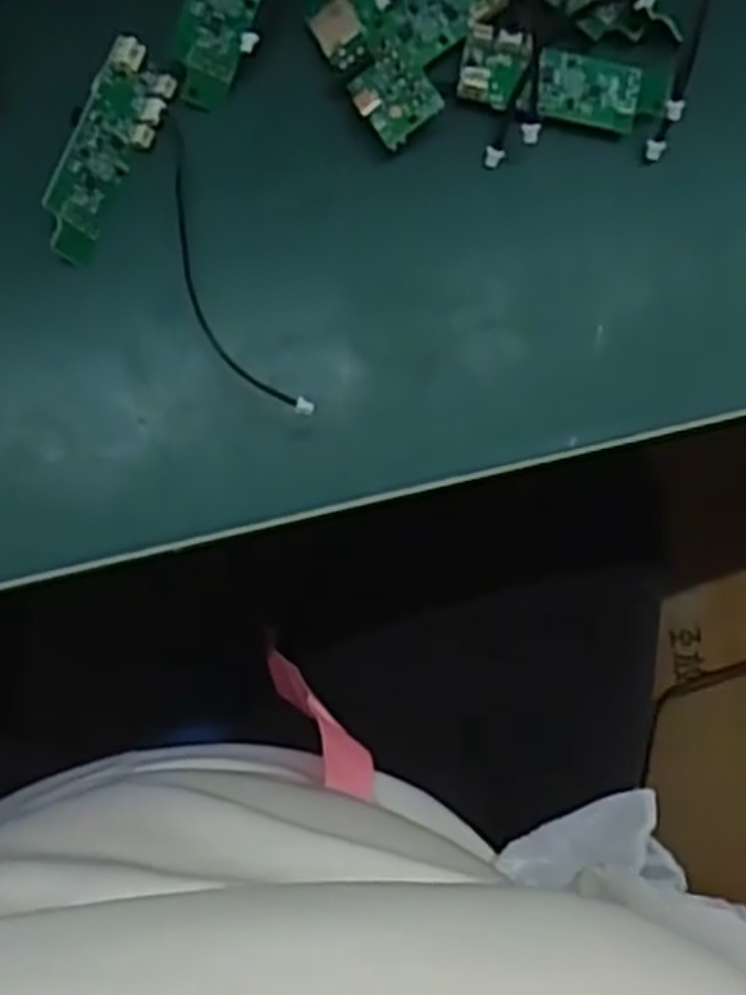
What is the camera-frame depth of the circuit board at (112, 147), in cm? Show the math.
Edge pixels: (145, 47), (56, 254)
True size parallel to the image plane ≈ 7.4 cm
Size in pixels = √((145 - 56)² + (254 - 47)²) = 225 px
Focal length ≈ 1030 px
Depth = focal length × true size / size in pixels = 1030 × 7.4 / 225 = 33.9 cm
